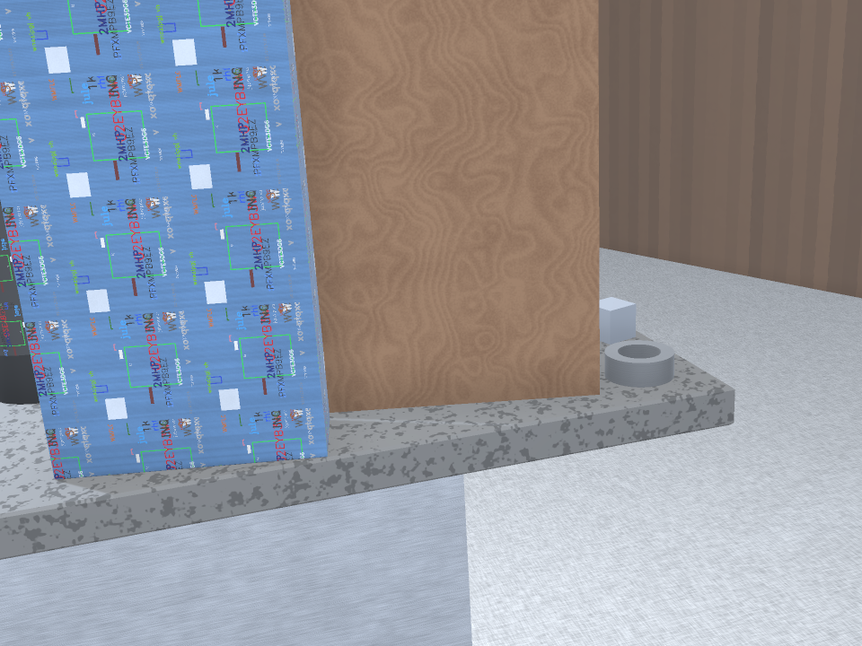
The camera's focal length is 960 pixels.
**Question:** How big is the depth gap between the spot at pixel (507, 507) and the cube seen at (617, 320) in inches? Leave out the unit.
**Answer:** 65.8

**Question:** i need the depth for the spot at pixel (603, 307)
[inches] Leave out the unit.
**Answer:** 31.4

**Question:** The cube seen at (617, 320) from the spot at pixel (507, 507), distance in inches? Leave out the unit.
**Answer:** 68.5

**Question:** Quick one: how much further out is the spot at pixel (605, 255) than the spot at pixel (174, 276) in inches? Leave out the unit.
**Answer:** 171.6

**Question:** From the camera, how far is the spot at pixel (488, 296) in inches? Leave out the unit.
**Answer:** 26.3

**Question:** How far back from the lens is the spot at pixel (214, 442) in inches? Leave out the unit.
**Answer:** 24.0

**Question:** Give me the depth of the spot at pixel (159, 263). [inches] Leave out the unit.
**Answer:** 22.5

